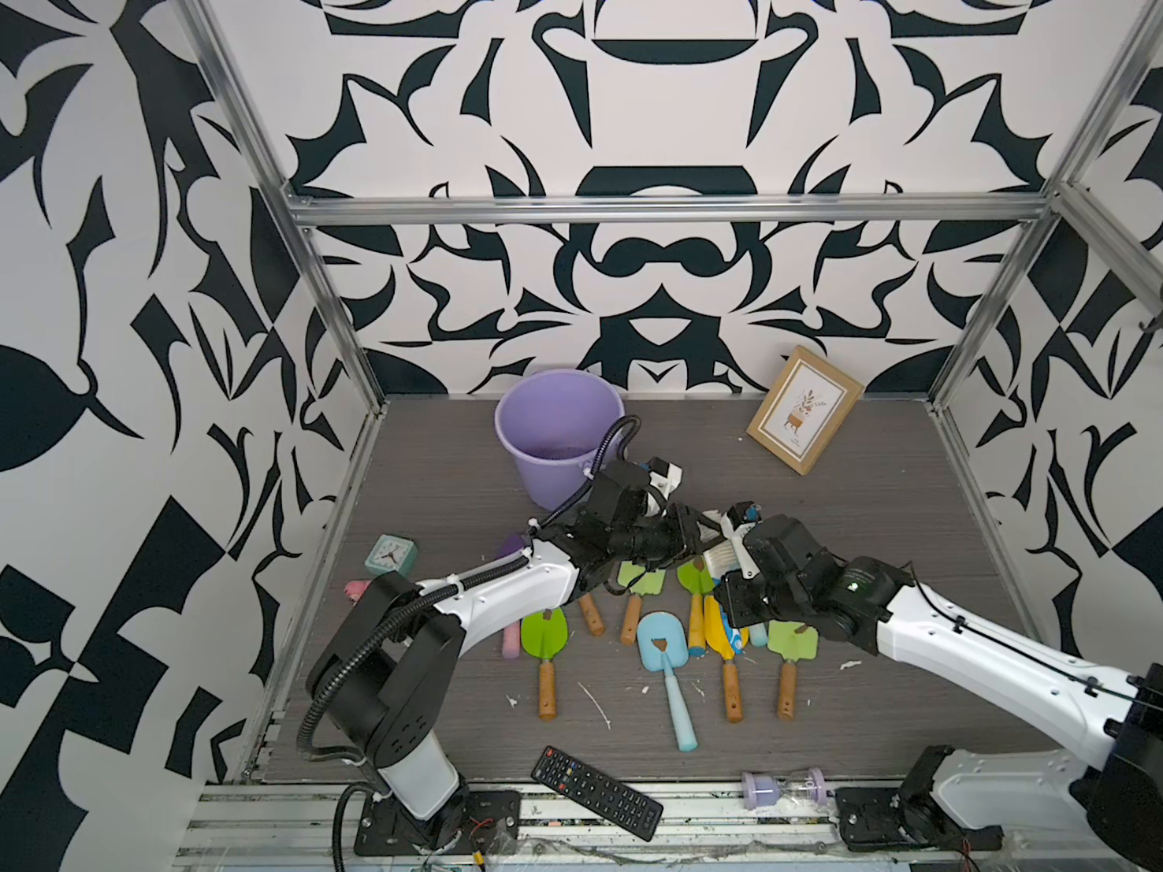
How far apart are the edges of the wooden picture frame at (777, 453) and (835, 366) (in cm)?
18.8
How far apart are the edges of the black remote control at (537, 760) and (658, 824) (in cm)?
17.5
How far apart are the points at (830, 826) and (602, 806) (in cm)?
29.4
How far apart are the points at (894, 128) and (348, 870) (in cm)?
122.1
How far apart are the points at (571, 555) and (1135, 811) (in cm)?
49.5
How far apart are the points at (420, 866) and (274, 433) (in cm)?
65.5
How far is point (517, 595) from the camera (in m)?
0.56
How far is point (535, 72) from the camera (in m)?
0.80
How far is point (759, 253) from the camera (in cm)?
102.8
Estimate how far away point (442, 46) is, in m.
0.78
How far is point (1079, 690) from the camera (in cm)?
44.8
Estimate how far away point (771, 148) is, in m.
0.88
